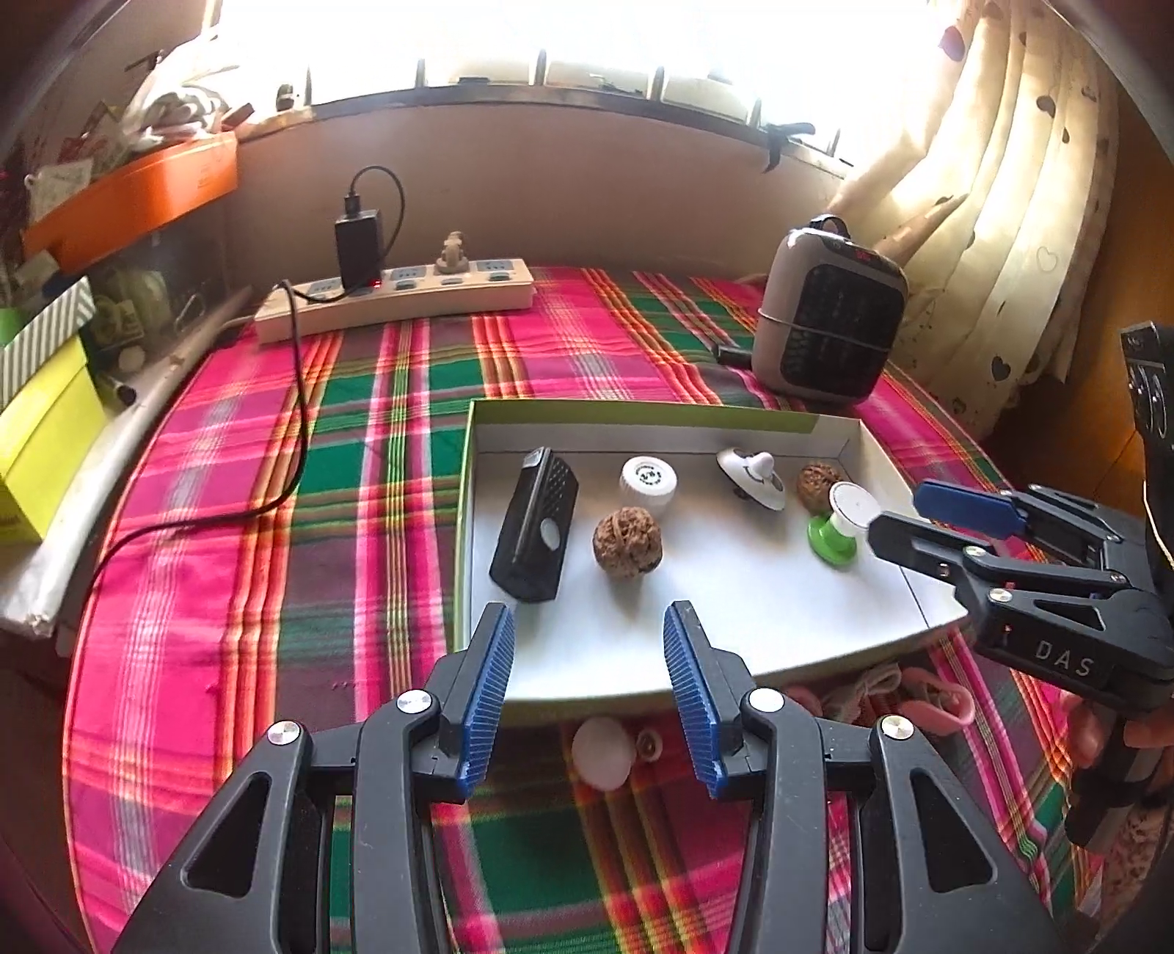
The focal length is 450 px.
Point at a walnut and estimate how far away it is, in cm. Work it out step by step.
Position in the image: (625, 541)
Edges: (616, 510), (639, 575)
Span in the image = √((639 − 616)² + (575 − 510)²) = 69 px
Real span ≈ 2.9 cm
Distance = focal length × real span / span in the image = 450 × 2.9 / 69 = 18.9 cm
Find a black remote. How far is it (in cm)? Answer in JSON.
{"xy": [532, 541], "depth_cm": 17.0}
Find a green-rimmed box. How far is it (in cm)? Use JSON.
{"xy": [800, 617], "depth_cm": 19.1}
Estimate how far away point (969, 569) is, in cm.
10.5
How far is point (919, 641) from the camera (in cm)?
15.9
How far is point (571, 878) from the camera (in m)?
0.11
